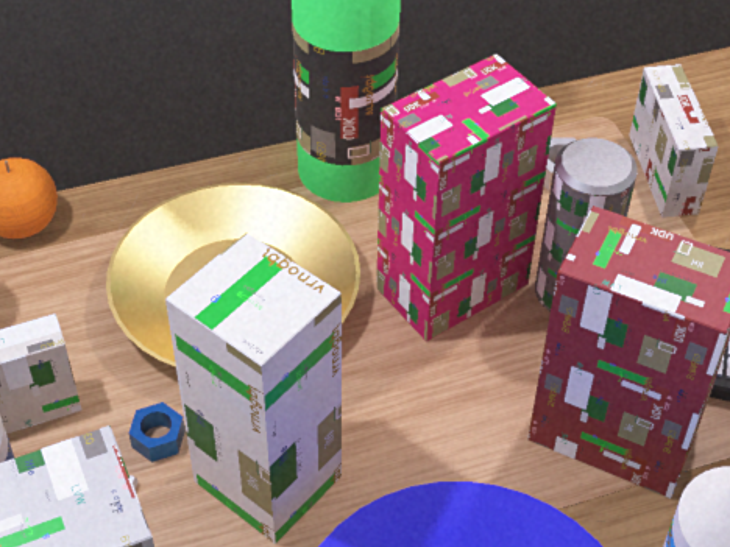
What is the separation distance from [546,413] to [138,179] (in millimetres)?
385

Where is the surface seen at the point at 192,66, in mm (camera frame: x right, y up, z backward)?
(-184, 221, -1403)

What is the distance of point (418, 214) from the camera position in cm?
85.7

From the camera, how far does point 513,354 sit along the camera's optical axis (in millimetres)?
931

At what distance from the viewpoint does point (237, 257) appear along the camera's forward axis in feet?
2.42

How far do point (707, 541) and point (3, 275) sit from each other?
0.54 m

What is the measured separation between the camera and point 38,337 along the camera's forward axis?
0.84 meters

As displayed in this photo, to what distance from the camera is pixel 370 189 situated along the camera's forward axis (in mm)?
1022

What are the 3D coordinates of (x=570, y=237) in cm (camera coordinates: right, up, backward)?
(13.6, 2.4, -88.7)

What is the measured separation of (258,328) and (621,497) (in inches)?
11.45

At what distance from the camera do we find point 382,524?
2.695 feet

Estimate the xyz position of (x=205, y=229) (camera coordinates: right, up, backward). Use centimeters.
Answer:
(-12.0, 3.3, -99.3)

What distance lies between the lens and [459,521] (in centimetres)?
82.9

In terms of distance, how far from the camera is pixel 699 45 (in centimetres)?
163.0

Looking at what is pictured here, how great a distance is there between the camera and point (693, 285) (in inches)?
29.50

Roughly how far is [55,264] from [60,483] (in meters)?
0.39
